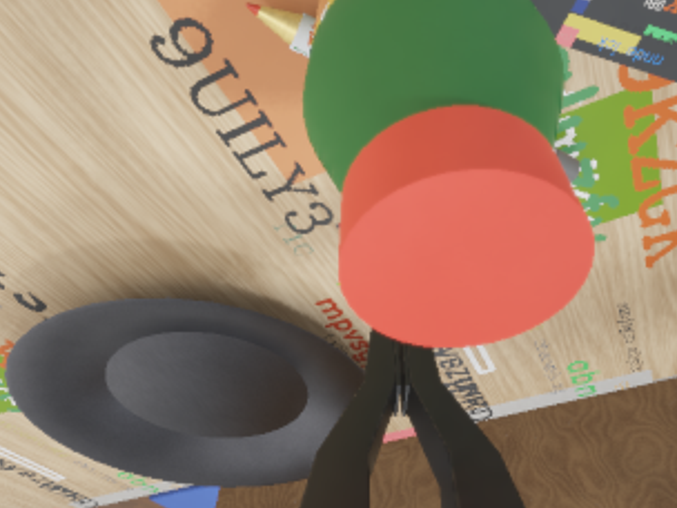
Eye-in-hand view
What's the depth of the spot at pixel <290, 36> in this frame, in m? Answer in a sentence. Relative to the camera, the spot at pixel <290, 36> sits at a depth of 0.156 m.
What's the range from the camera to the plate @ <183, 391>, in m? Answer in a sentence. The plate @ <183, 391> sits 0.316 m from the camera.
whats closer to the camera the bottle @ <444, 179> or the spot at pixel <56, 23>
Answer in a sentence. Depth-wise, of the bottle @ <444, 179> and the spot at pixel <56, 23>, the nearer is the bottle @ <444, 179>.
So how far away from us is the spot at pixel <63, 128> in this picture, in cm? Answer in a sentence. The spot at pixel <63, 128> appears at a camera distance of 19.5 cm.
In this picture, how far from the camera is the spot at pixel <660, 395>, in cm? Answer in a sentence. The spot at pixel <660, 395> is at a depth of 54.3 cm.
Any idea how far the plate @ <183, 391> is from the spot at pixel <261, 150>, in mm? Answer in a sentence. The plate @ <183, 391> and the spot at pixel <261, 150> are 182 mm apart.
